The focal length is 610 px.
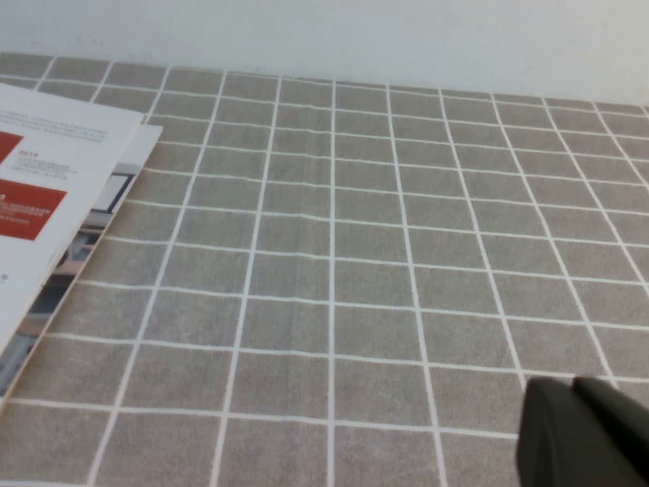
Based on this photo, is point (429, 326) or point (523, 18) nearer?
point (429, 326)

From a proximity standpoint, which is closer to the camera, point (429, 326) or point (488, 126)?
point (429, 326)

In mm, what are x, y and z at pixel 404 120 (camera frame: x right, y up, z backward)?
(66, 111, -499)

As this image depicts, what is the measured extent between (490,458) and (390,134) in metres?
0.273

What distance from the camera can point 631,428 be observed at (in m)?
0.095

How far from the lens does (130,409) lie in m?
0.279

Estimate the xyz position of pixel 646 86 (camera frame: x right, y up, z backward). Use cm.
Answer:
(29.4, 15.5, -56.3)

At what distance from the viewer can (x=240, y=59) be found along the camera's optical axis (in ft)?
1.751

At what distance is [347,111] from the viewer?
1.635 ft

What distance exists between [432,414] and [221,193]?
19.6cm

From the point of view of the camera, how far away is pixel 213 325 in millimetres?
319

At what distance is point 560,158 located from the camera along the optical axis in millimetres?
486

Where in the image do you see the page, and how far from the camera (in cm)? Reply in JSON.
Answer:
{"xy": [41, 183], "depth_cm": 37.1}

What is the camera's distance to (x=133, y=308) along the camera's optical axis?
0.321 metres

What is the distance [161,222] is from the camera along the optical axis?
37.1cm

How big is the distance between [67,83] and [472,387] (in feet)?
1.220

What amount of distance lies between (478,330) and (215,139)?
229mm

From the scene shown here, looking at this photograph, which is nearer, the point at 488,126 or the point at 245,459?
the point at 245,459
